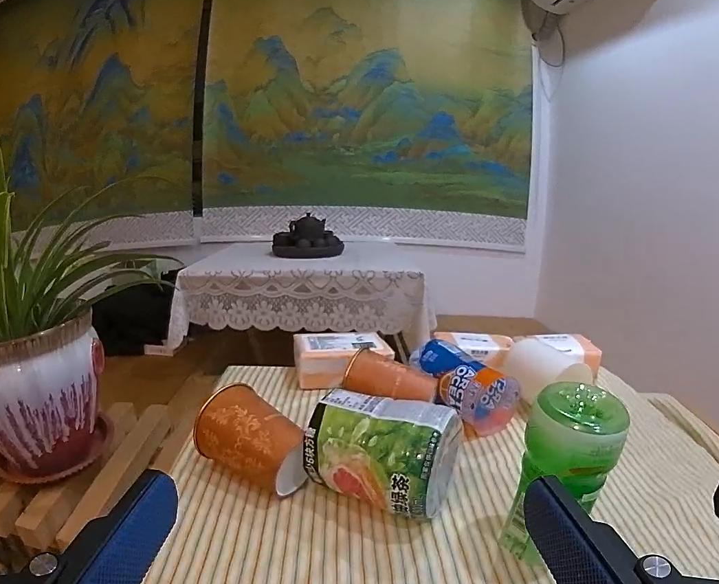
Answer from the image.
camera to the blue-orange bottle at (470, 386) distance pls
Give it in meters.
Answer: Around 0.394 m
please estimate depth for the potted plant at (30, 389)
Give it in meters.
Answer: Around 0.260 m
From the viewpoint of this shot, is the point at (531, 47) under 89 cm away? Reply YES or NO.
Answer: NO
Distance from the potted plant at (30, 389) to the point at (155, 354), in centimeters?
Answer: Around 116.6 cm
